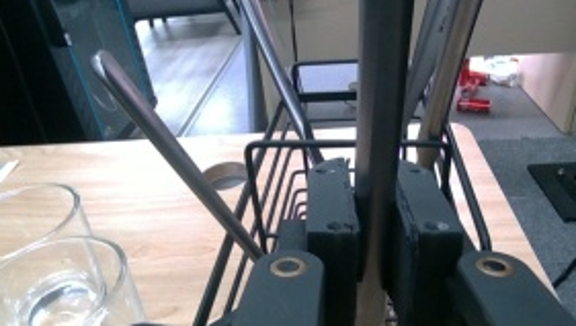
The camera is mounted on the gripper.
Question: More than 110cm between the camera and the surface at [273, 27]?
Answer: yes

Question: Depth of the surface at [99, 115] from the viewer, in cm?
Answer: 169.3cm

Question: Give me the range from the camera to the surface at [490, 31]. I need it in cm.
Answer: 150.3cm

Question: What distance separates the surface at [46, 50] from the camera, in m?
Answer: 1.411m

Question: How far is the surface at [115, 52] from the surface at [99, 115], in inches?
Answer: 12.7in

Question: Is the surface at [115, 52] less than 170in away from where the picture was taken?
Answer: yes

